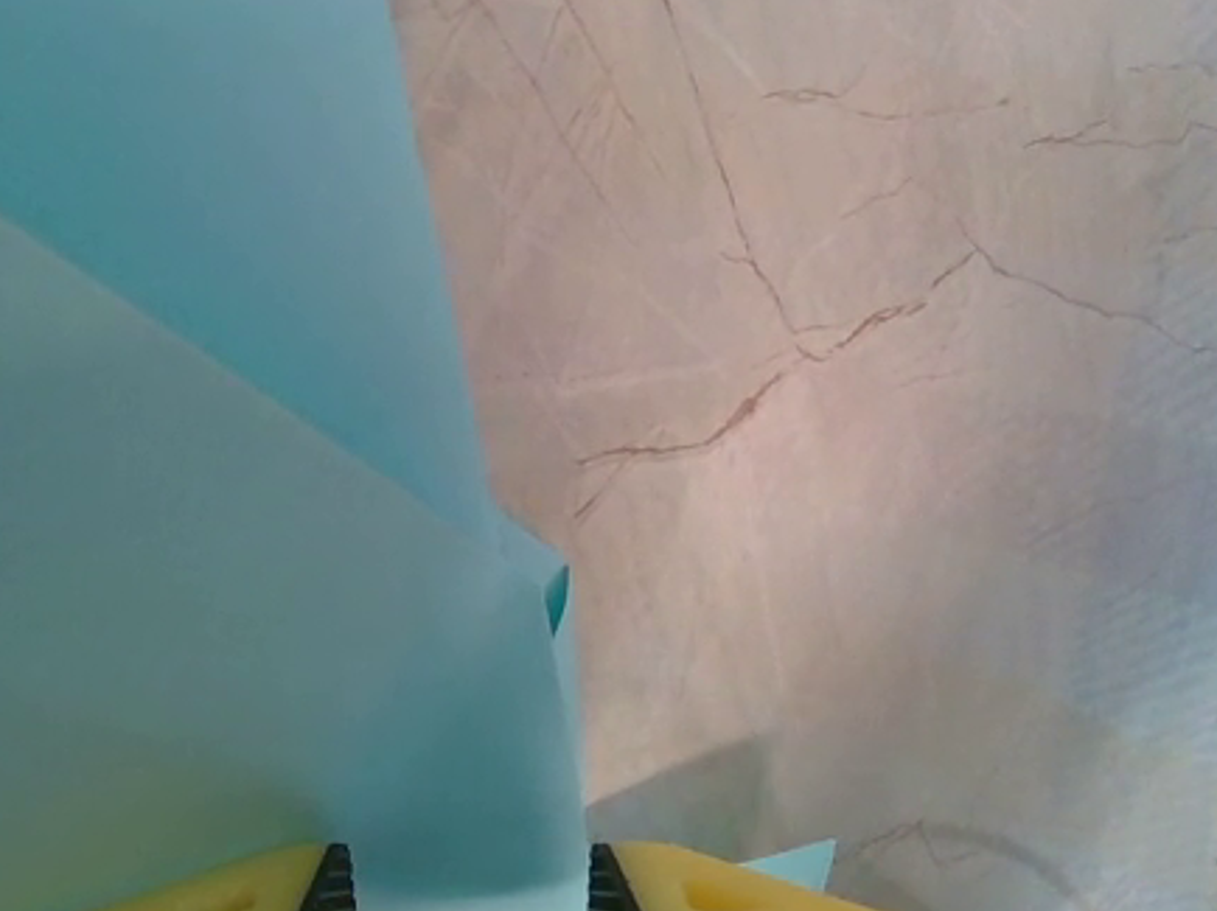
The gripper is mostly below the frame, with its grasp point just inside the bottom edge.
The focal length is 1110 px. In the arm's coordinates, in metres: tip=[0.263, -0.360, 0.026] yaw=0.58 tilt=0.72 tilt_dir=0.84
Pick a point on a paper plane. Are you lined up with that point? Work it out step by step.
Paper plane: pixel (82, 505)
Where the gripper would land, going straight down: (409, 854)
Offset right in the image ≈ -0.026 m
Offset up in the image ≈ 0.039 m
Image right, in the arm's axes = (cos(yaw), sin(yaw)) = (cos(0.58), sin(0.58)) = (0.836, 0.548)
Image up, in the arm's axes = (-sin(yaw), cos(yaw)) = (-0.548, 0.836)
Move = offset right × image right + offset up × image up = -0.026 × (0.836, 0.548) + 0.039 × (-0.548, 0.836) = (-0.043, 0.018) m
Goal = tip + move = (0.263, -0.360) + (-0.043, 0.018) = (0.220, -0.342) m
Length of the move = √((-0.043)² + 0.018²) = 0.047 m
Lined up (within 0.02 m)? 0.047 ≥ 0.02, so no
